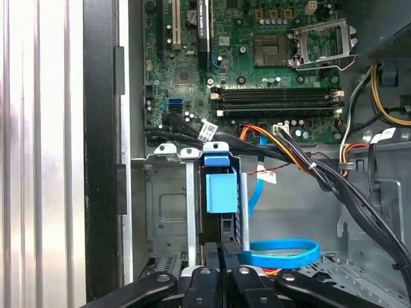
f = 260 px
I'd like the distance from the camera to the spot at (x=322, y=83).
31.8 centimetres
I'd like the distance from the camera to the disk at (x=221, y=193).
17.1 centimetres
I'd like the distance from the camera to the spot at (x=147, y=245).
31.4 centimetres
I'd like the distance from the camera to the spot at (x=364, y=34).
28.0 centimetres
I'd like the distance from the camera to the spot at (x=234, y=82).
31.7 centimetres
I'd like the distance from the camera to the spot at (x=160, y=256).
31.9 centimetres
